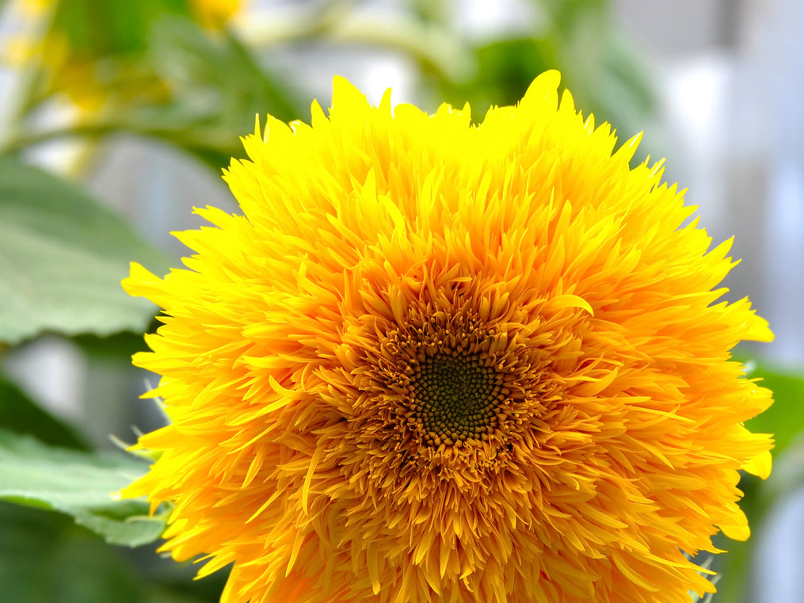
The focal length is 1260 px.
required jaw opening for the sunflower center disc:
0.02 m.
